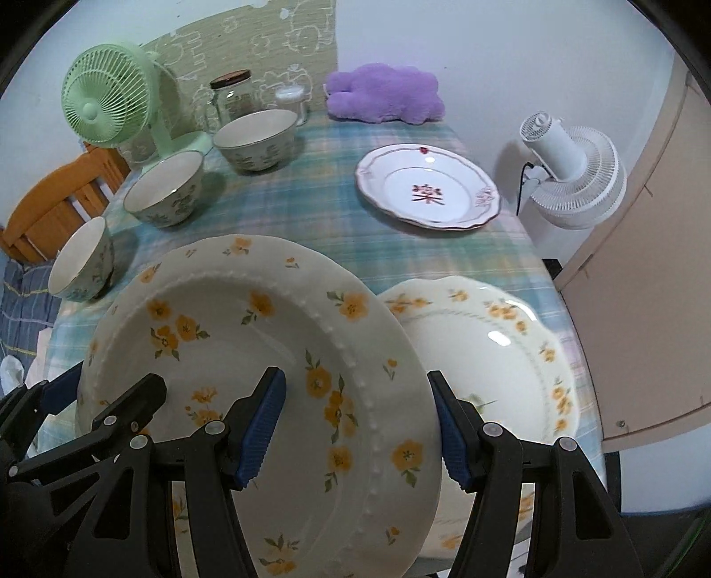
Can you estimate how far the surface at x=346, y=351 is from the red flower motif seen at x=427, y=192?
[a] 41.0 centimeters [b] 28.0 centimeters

b

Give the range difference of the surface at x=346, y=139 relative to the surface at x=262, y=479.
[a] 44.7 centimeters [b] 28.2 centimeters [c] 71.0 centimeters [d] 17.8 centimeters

b

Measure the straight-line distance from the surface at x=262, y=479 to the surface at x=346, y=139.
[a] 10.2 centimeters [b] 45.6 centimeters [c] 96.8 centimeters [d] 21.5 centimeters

b

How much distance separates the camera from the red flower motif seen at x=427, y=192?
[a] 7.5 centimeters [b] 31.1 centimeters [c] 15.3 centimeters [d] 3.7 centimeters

b

